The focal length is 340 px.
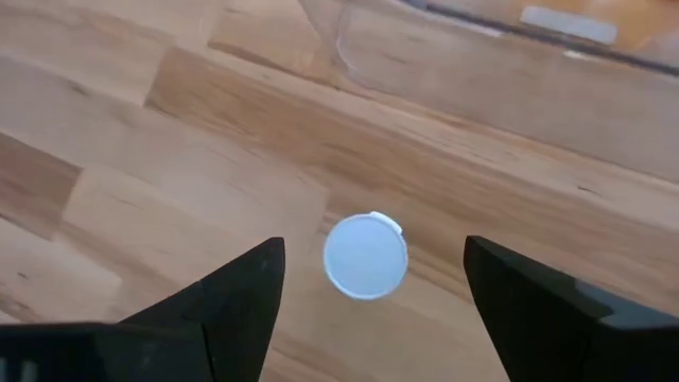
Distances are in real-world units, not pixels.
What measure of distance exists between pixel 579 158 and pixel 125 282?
0.24 m

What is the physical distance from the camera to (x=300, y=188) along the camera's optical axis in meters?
0.18

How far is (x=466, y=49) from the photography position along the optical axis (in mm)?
173

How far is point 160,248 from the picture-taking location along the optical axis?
18.4cm

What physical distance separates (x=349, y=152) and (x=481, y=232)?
0.07 metres

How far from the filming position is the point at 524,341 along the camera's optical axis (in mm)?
76

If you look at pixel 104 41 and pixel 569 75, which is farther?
pixel 104 41

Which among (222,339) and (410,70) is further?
(410,70)

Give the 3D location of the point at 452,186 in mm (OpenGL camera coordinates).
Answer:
(52, 2, -166)

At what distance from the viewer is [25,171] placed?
0.662 ft

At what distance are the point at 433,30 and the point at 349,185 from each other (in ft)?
0.30

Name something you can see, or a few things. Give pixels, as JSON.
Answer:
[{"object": "round white cap", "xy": [365, 256]}]

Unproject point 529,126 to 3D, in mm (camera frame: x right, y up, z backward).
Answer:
(89, 30, -164)

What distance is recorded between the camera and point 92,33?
20.6 centimetres

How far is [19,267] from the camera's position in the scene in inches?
7.66

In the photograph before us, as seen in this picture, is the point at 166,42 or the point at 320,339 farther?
the point at 166,42

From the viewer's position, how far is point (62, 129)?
0.661ft

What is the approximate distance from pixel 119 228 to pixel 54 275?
4.7 centimetres
